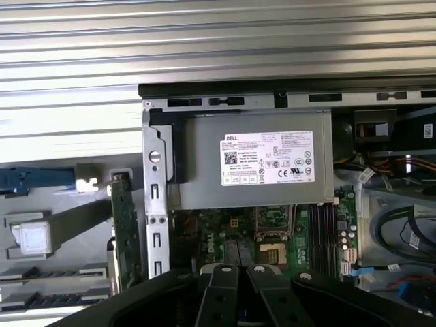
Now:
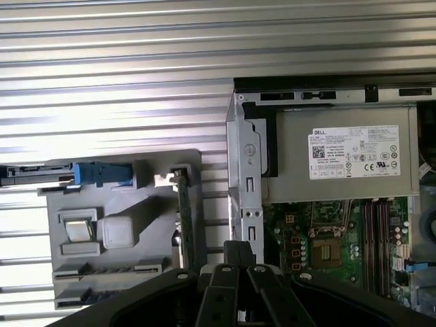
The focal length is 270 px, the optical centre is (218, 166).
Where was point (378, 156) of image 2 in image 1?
[292, 162]
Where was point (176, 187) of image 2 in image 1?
[110, 192]
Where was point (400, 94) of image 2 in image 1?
[310, 99]
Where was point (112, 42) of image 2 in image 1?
[60, 46]
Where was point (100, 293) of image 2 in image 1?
[47, 297]
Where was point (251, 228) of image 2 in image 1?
[156, 235]
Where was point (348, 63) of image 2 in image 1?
[296, 66]
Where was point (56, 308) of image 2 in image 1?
[1, 312]
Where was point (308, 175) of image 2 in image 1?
[220, 181]
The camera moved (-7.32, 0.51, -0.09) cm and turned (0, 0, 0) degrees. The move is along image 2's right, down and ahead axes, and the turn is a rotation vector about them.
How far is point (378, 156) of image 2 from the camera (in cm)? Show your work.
Match in image 1: (292, 162)
Lens distortion: small
Corrected for the turn = (292, 162) rotated by (0, 0, 0) degrees = (292, 162)
Disparity in x = 292 - 378 = -86 px
Pixels from centre = 292 - 218 = 74 px
Depth = (focal length * move right - pixels from centre * move ahead) / disparity = (270 * (-7.32) - 74 * (-0.09)) / (-86) = (-1976.4 - (-6.66)) / (-86) = -1969.74 / (-86) = 22.9 cm
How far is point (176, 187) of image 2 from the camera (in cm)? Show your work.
Match in image 1: (110, 192)
Lens distortion: small
Corrected for the turn = (110, 192) rotated by (0, 0, 0) degrees = (110, 192)
Disparity in x = 110 - 176 = -66 px
Pixels from centre = 110 - 218 = -108 px
Depth = (focal length * move right - pixels from centre * move ahead) / disparity = (270 * (-7.32) - (-108) * (-0.09)) / (-66) = (-1976.4 - 9.72) / (-66) = -1986.12 / (-66) = 30.1 cm
